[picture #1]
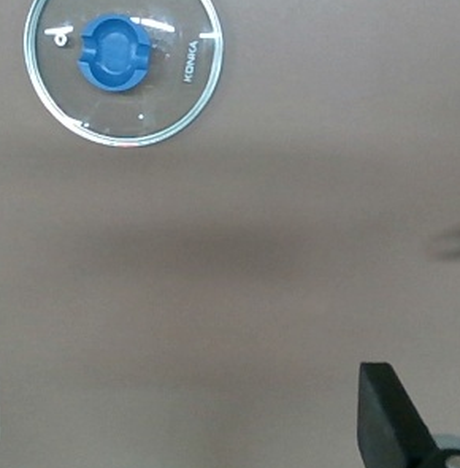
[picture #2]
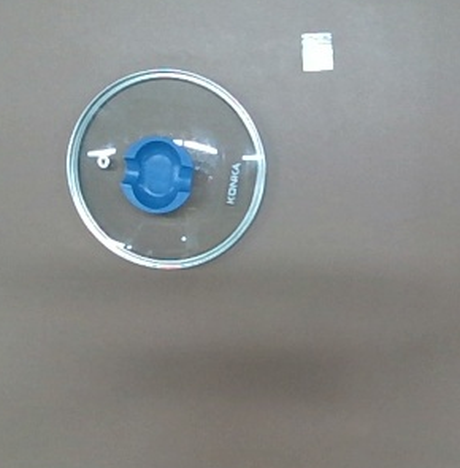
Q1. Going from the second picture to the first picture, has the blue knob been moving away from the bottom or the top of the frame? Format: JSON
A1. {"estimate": "the bottom"}

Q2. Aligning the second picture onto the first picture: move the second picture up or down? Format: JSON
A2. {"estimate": "up"}

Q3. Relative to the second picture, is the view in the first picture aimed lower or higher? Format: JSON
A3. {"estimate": "lower"}

